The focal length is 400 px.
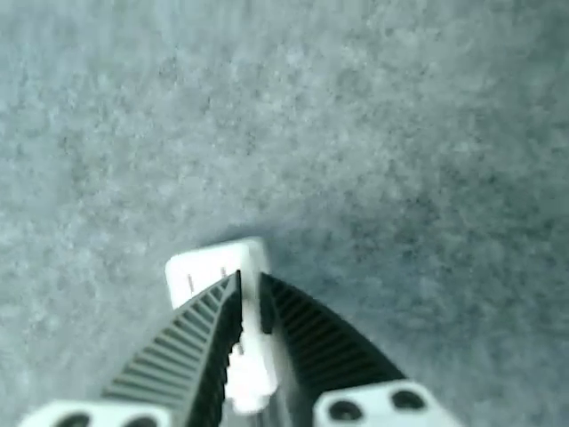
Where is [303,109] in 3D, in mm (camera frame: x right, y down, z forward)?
(7, -35, 133)

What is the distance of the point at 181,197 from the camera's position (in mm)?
148

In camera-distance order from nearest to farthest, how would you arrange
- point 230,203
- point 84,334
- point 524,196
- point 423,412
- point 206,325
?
point 423,412, point 206,325, point 524,196, point 230,203, point 84,334

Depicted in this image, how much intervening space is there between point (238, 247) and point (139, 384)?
6.0 cm

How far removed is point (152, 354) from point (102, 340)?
0.09 m

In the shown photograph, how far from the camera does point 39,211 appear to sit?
0.17m

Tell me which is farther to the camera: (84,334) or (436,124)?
(84,334)

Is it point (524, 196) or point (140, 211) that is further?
point (140, 211)

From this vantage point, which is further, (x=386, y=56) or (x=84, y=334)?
(x=84, y=334)

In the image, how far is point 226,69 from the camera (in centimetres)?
13.9

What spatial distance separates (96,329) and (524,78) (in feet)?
0.57

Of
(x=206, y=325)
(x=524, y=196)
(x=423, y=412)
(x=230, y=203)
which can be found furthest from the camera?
(x=230, y=203)

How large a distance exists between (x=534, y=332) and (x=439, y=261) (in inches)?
1.32

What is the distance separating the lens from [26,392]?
0.17 metres

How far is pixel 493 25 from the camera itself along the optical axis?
117mm

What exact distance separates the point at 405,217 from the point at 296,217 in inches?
1.41

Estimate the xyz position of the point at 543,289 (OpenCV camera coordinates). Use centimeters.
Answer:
(7.8, 2.2, 12.0)

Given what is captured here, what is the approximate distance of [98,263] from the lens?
160 mm

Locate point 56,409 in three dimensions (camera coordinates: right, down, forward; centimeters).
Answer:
(-4.1, 3.5, 7.2)

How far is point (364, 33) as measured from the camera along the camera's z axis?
12.7cm

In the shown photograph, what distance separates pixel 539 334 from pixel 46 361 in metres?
0.18

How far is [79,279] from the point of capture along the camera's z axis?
6.41 inches

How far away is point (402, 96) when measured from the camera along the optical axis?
124 millimetres
